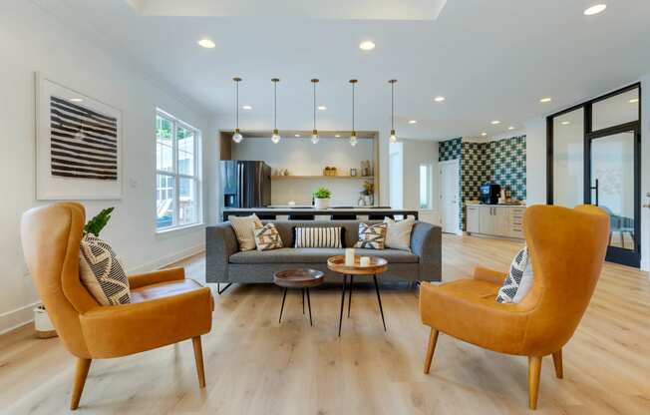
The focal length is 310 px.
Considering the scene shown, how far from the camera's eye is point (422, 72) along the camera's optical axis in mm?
4094

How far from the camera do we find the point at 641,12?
279 cm

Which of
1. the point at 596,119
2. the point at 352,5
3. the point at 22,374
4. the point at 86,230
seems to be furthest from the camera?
the point at 596,119

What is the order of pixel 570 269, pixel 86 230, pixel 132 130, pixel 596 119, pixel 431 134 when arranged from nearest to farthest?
pixel 570 269
pixel 86 230
pixel 132 130
pixel 596 119
pixel 431 134

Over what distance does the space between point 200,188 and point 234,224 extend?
114 inches

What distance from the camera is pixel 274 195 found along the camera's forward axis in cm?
745

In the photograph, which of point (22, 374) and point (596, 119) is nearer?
point (22, 374)

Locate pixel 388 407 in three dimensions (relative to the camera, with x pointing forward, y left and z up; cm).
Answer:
(153, -31, -97)

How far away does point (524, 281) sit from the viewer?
1547 millimetres

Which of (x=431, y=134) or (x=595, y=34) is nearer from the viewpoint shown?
(x=595, y=34)

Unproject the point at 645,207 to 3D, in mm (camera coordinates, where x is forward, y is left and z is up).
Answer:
(4344, -4425, -7)

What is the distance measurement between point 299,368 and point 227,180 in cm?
478

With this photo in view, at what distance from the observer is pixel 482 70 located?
4039 mm

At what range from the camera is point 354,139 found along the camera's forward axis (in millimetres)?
4684

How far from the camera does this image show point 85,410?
151 cm

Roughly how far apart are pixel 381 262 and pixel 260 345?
1075 mm

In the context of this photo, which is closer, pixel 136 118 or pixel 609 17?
pixel 609 17

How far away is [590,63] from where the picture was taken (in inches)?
151

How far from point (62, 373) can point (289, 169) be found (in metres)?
5.90

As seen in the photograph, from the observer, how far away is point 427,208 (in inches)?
360

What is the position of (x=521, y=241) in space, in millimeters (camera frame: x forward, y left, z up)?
(7371, -4613, -806)

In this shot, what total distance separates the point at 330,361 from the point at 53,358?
69.1 inches

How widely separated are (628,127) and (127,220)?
6.95 meters
